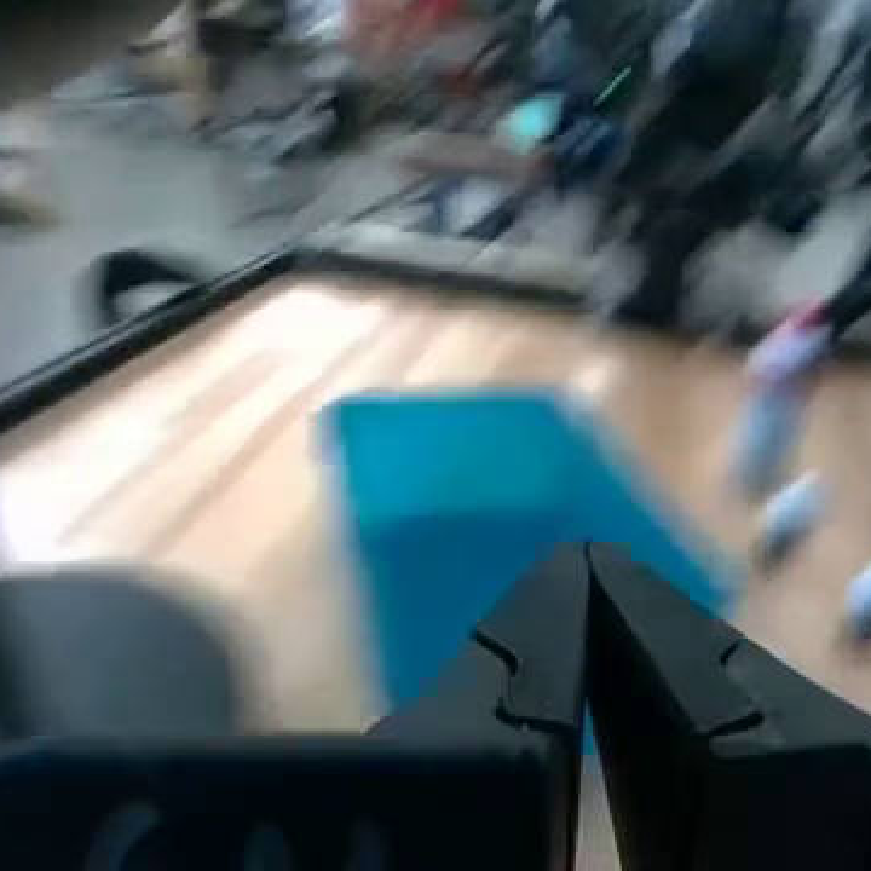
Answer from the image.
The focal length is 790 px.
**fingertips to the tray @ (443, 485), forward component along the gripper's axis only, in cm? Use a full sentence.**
The along-axis distance from the fingertips to the tray @ (443, 485) works out to 29.2 centimetres.

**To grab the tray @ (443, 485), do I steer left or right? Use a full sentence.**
With respect to the fingers, the tray @ (443, 485) is located on the left.

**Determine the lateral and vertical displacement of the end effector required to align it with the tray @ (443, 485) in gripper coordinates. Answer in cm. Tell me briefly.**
It's 5.3 centimetres to the left and 11.0 centimetres down.

